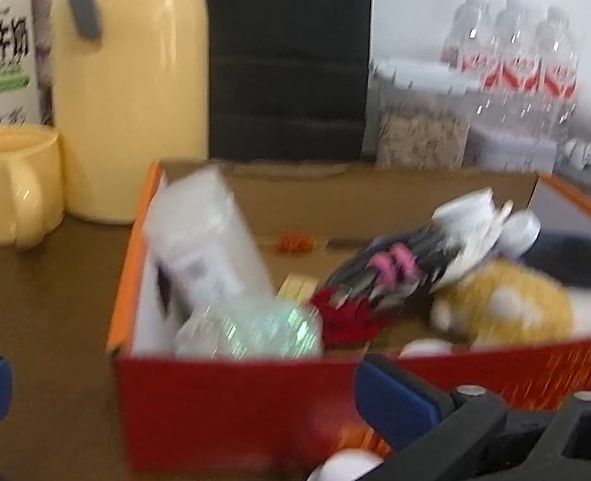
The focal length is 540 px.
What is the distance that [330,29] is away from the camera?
530mm

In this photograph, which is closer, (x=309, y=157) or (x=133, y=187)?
(x=133, y=187)

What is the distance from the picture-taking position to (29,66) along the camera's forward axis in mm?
478

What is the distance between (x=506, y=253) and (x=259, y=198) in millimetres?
186

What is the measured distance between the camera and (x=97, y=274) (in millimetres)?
367

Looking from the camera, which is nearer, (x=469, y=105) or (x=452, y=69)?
(x=469, y=105)

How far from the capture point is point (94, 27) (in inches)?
14.06

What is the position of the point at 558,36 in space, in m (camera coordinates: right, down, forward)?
(0.369, -0.265, 0.633)

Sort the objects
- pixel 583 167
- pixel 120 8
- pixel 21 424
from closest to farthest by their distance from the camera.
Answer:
pixel 21 424 → pixel 120 8 → pixel 583 167

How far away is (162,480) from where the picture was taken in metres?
0.21

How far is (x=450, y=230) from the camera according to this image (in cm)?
32.3

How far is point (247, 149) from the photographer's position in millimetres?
578

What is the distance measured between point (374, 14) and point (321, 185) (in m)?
0.34

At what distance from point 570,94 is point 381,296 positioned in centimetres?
52.8

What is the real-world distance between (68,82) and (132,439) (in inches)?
12.24

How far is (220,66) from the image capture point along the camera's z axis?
21.42 inches

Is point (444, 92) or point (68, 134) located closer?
point (68, 134)

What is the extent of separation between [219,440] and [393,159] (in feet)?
1.43

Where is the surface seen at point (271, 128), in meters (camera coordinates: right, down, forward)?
(-0.024, -0.120, 0.570)

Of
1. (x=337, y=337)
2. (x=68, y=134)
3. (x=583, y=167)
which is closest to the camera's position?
(x=337, y=337)

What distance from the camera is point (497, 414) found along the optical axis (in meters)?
0.09

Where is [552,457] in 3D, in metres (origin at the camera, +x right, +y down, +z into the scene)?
(0.043, 0.034, 0.075)

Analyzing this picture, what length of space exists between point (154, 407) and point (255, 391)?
39mm
